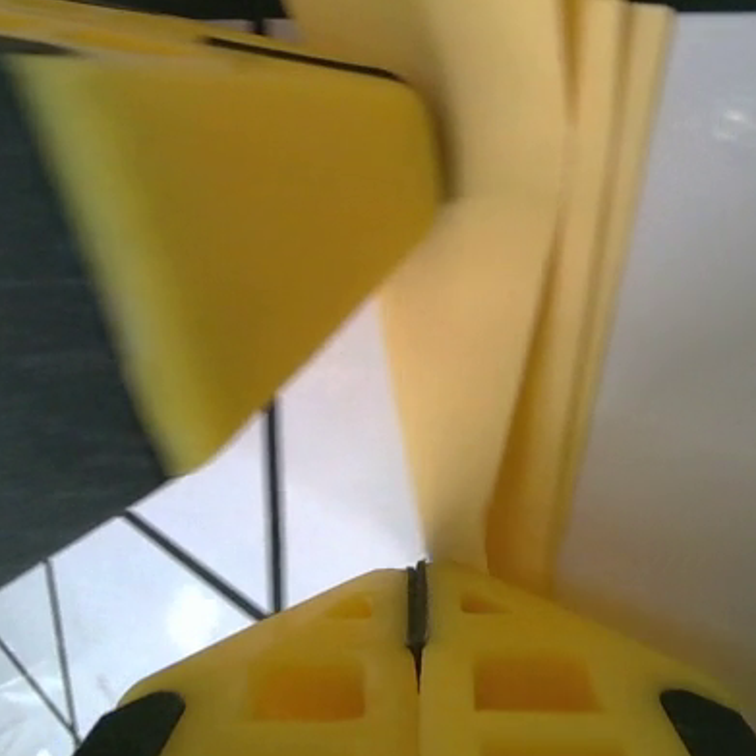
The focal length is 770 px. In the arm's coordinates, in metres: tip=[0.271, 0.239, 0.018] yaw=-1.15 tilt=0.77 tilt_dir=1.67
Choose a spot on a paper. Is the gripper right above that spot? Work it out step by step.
Paper: pixel (528, 244)
Where the gripper would land: (462, 581)
Offset right in the picture ≈ 0.011 m
Offset up in the picture ≈ 0.044 m
Picture right, in the arm's axes = (cos(yaw), sin(yaw)) = (cos(-1.15), sin(-1.15)) = (0.408, -0.913)
Picture up, in the arm's axes = (-sin(yaw), cos(yaw)) = (0.913, 0.408)
Move = offset right · picture right + offset up · picture up = 0.011 · (0.408, -0.913) + 0.044 · (0.913, 0.408) = (0.045, 0.008) m
Goal = tip + move = (0.271, 0.239) + (0.045, 0.008) = (0.316, 0.247) m
Distance to move = √(0.045² + 0.008²) = 0.046 m
Lined up (within 0.02 m)? 0.046 ≥ 0.02, so no
